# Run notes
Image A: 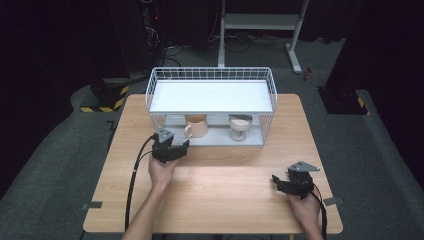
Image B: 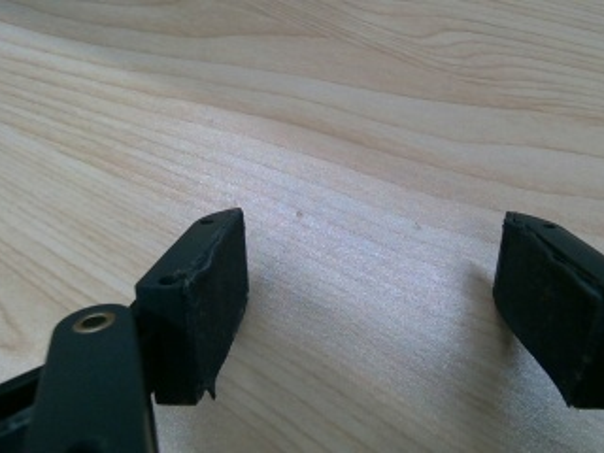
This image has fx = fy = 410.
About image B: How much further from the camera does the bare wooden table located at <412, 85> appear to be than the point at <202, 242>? 6 cm.
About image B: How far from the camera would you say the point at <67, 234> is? Approximately 12 cm.
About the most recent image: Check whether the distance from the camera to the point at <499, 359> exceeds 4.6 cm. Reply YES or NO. YES
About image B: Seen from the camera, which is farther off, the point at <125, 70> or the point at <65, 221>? The point at <125, 70> is the more distant one.
